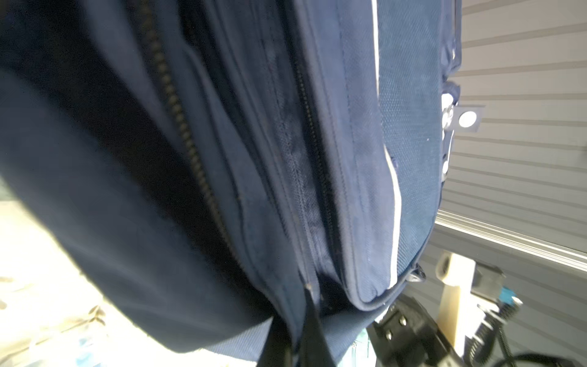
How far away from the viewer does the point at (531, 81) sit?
It's 39.1 cm away.
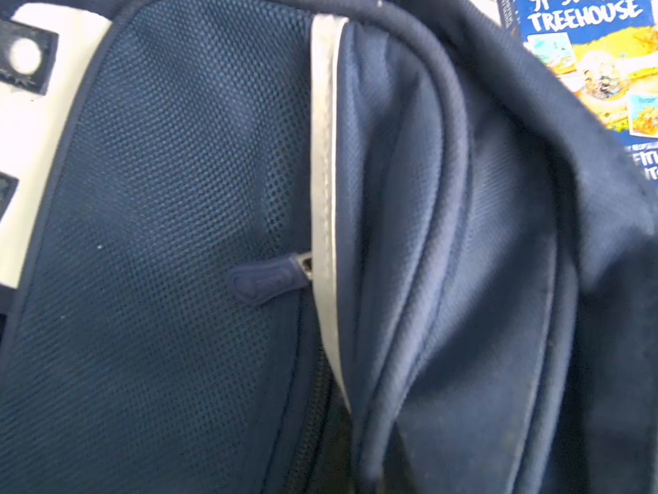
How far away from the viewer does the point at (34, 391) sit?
It's 12.7 cm away.
